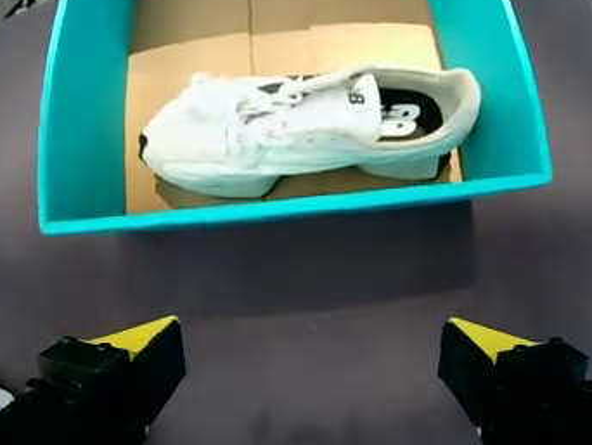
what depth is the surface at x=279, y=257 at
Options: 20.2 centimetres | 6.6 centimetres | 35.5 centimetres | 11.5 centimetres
35.5 centimetres
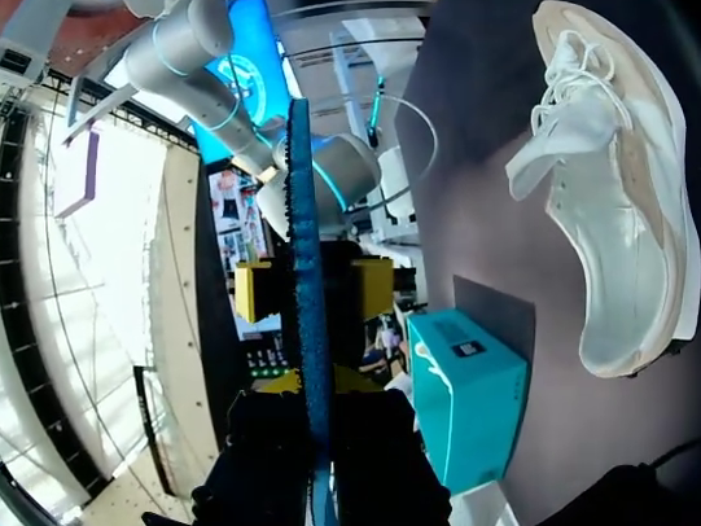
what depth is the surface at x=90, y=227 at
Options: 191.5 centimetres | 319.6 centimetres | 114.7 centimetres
319.6 centimetres
